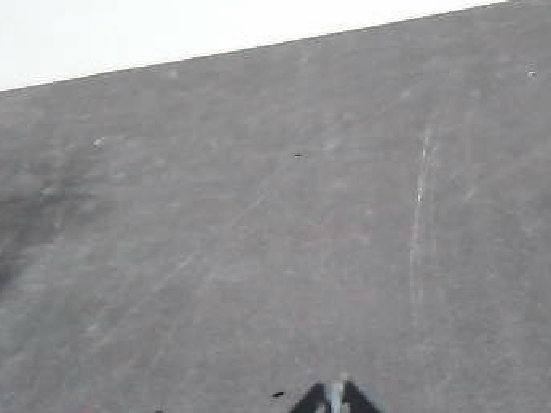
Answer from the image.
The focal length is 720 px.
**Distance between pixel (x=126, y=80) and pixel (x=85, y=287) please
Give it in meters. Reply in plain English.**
About 0.379 metres apart.

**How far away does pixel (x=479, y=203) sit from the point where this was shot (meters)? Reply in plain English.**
The depth is 0.403 metres.

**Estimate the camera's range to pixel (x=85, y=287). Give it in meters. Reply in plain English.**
Close to 0.412 metres.

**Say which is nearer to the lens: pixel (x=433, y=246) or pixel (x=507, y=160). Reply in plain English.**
Pixel (x=433, y=246) is the nearer one.

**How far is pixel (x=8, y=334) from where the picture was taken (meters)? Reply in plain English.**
The depth is 0.386 metres.

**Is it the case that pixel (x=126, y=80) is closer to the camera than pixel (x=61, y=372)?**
no

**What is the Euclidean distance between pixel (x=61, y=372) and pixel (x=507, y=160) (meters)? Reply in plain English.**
Somewhere around 0.284 metres.

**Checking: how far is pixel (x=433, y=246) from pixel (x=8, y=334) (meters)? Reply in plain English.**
Somewhere around 0.227 metres.

